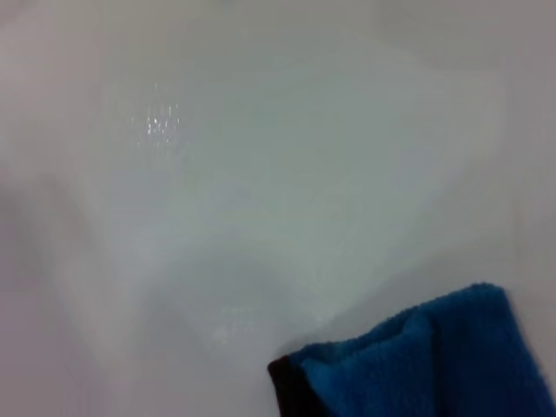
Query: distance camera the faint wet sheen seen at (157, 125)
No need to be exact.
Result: 27 centimeters
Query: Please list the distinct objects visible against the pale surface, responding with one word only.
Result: Cloth
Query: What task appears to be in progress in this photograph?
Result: A glossy, pale surface appears to be being wiped clean with a cloth.
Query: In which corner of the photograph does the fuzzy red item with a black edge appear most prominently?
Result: Lower right, but it is blue, not red.
